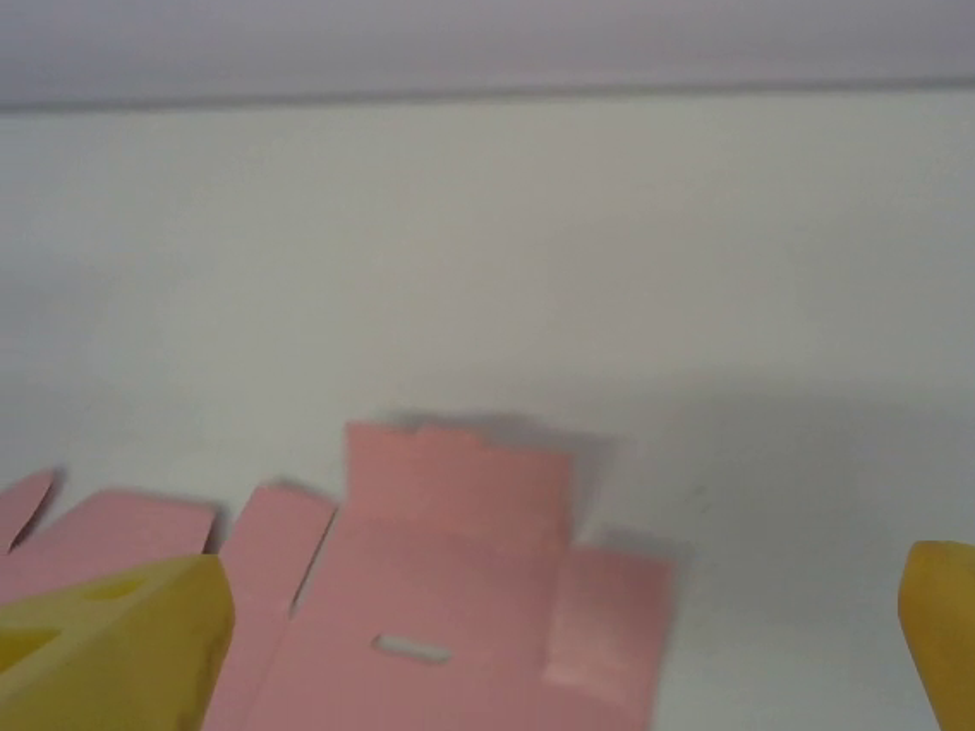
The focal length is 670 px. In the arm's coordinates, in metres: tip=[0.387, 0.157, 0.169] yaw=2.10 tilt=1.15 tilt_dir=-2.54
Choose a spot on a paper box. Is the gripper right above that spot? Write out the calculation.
Paper box: pixel (448, 587)
Spot straight below the gripper: below the image
Gap right in the image ≈ -0.064 m
Gap up in the image ≈ 0.050 m
Image right, in the arm's axes = (cos(yaw), sin(yaw)) = (cos(2.10), sin(2.10)) = (-0.505, 0.863)
Image up, in the arm's axes = (-sin(yaw), cos(yaw)) = (-0.863, -0.505)
Move = gap right · image right + gap up · image up = -0.064 · (-0.505, 0.863) + 0.050 · (-0.863, -0.505) = (-0.011, -0.080) m
Target = tip + move = (0.387, 0.157) + (-0.011, -0.080) = (0.376, 0.077) m
Length of the move = √((-0.011)² + (-0.080)²) = 0.081 m
Lined up (within 0.02 m)? 0.081 ≥ 0.02, so no
